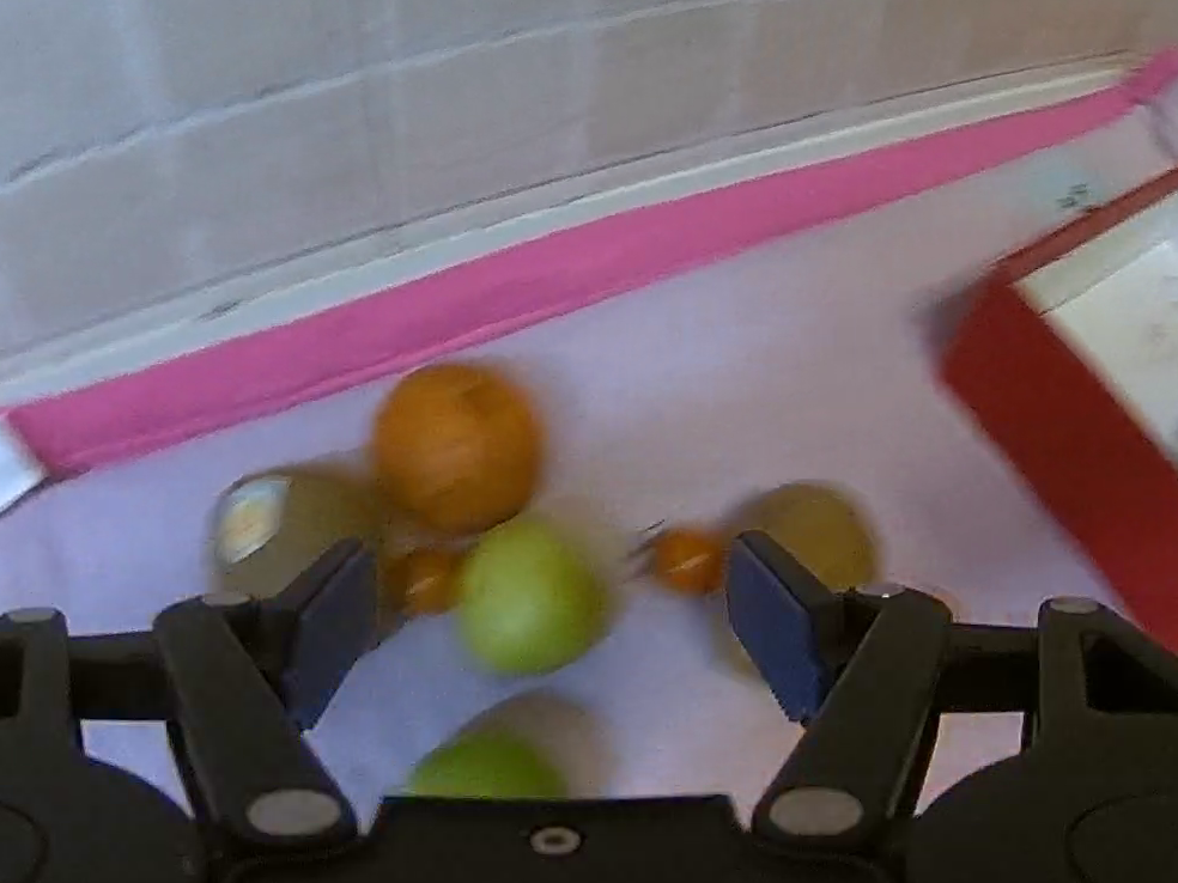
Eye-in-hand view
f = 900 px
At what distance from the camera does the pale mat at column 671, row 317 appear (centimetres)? 35.8
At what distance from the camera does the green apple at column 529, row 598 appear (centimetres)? 24.9
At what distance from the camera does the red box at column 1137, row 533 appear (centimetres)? 27.2
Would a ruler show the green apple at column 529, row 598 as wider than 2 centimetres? yes
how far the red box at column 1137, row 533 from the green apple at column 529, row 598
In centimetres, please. 22.0
